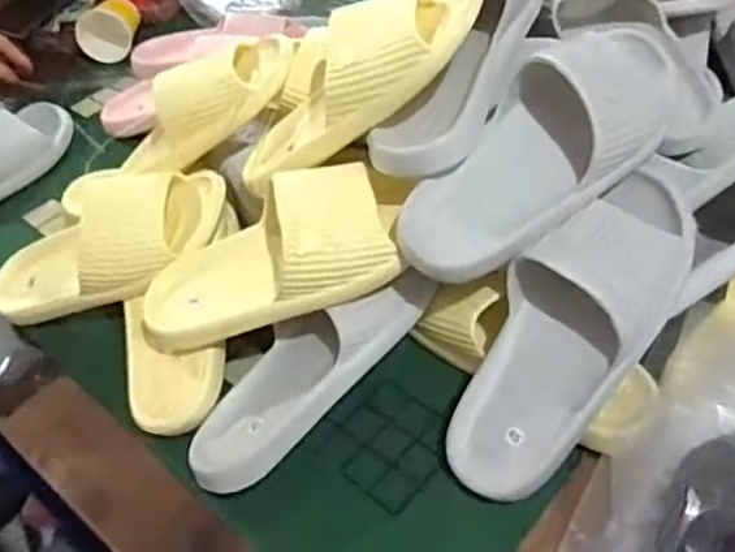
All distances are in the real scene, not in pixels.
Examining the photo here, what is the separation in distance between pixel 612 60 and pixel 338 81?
0.206 meters

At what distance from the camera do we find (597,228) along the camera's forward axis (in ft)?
1.831

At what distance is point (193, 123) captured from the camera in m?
0.695

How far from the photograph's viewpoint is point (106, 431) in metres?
0.641

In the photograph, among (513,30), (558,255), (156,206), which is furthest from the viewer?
(156,206)

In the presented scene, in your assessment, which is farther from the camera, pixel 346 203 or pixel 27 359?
pixel 27 359

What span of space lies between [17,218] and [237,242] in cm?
34.5

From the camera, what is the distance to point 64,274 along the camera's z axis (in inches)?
28.79

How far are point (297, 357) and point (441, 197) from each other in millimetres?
174

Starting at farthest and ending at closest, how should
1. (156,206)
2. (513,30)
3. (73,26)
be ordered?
(73,26) → (156,206) → (513,30)

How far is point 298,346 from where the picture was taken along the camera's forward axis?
0.627 m

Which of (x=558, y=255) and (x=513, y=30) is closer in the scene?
(x=558, y=255)

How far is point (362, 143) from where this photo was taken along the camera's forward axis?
1.951 ft

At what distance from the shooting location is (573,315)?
55.0 centimetres

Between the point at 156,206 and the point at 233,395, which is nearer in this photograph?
the point at 233,395

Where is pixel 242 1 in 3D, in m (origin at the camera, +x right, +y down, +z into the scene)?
(-0.172, -0.378, 1.067)

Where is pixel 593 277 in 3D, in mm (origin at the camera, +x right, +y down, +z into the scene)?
(160, 1, 535)

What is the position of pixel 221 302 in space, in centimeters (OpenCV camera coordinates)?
(-11.7, 2.1, 62.2)

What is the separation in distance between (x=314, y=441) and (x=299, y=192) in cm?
19.2

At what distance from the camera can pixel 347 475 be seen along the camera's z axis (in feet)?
1.905

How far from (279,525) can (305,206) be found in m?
0.234

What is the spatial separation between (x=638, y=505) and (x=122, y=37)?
34.17 inches

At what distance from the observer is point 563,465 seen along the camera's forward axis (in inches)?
21.44
